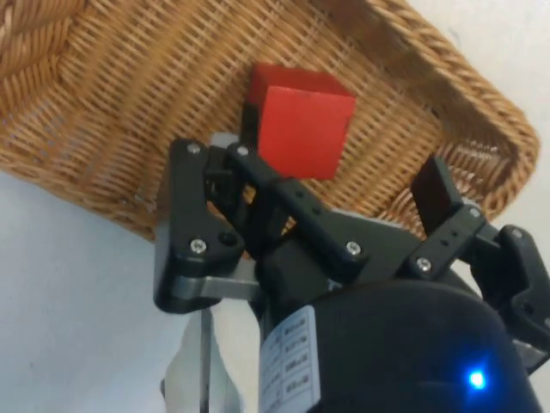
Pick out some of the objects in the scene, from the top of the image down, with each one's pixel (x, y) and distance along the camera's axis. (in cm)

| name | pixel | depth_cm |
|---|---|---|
| brown wicker basket | [95, 95] | 30.6 |
| red cube | [302, 123] | 27.8 |

